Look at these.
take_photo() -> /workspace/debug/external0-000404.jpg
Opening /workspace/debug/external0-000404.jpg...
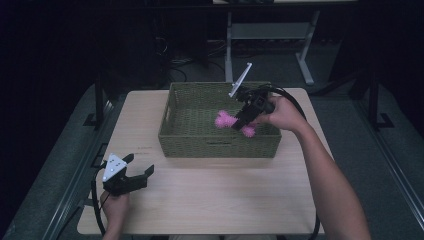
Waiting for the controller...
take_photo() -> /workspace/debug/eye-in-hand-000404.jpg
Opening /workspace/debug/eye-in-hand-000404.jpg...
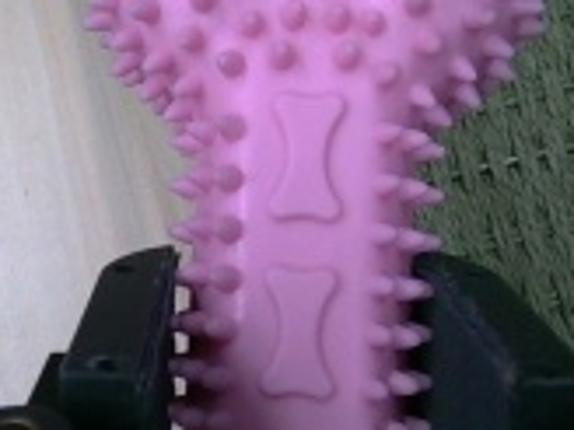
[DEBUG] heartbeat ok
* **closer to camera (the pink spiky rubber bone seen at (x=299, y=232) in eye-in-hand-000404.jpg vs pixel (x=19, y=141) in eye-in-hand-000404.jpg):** The pink spiky rubber bone seen at (x=299, y=232) in eye-in-hand-000404.jpg
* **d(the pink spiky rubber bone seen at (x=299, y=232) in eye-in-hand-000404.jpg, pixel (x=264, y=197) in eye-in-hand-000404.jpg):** 5 mm
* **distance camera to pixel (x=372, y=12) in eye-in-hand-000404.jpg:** 78 mm
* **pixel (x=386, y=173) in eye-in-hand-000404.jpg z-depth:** 78 mm
